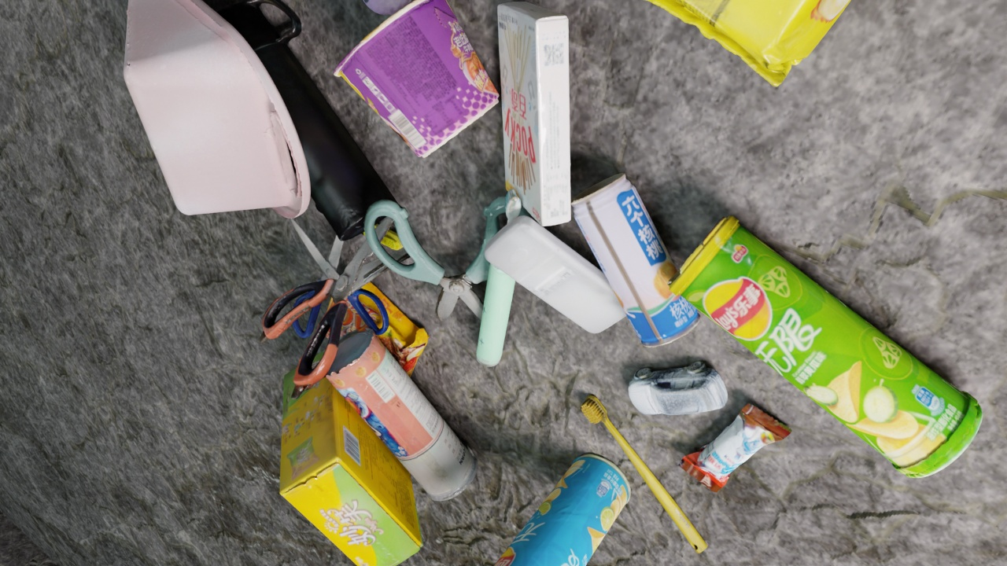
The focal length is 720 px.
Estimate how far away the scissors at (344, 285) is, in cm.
79.6
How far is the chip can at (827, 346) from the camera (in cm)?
51.6
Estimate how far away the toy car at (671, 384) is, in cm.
63.4
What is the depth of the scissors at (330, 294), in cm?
74.9
